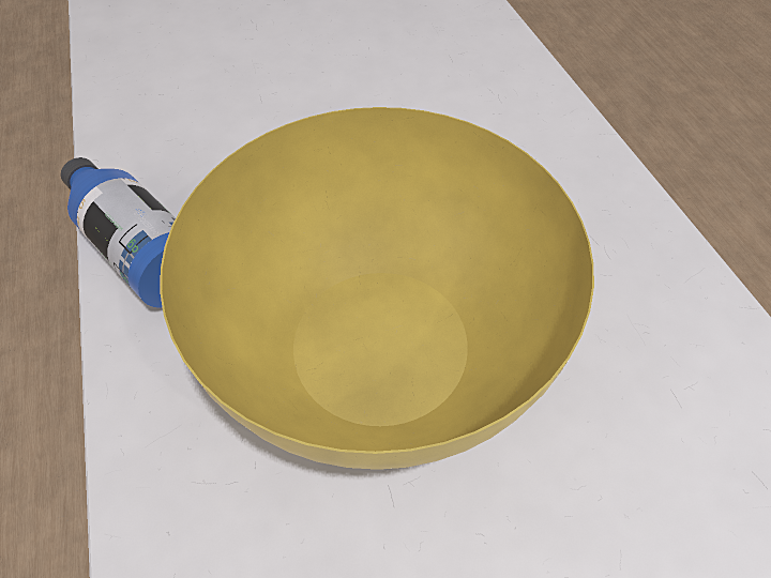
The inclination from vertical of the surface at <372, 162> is 17°.
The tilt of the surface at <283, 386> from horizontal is 45°.
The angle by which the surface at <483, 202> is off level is 66°.
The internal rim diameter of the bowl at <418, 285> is 25.3 centimeters.
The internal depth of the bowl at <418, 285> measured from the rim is 12.1 centimeters.
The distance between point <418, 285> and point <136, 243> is 22.0 centimeters.
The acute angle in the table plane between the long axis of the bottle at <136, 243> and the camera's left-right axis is 46°.
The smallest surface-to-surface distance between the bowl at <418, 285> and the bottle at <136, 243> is 4.1 centimeters.
